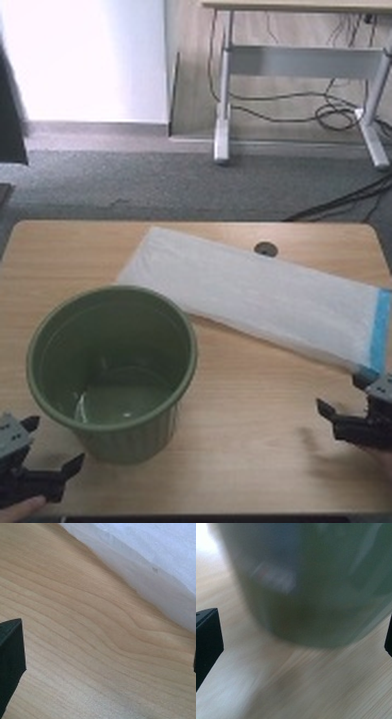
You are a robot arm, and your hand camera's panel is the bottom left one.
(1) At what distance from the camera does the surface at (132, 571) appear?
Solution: Maybe 22.0 cm.
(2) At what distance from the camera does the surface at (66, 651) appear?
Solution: Maybe 15.9 cm.
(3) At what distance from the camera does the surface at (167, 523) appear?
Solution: Maybe 28.6 cm.
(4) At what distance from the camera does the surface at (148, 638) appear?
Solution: Maybe 16.8 cm.
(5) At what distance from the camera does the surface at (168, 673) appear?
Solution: Maybe 15.0 cm.
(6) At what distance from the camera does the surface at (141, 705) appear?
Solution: Maybe 13.5 cm.
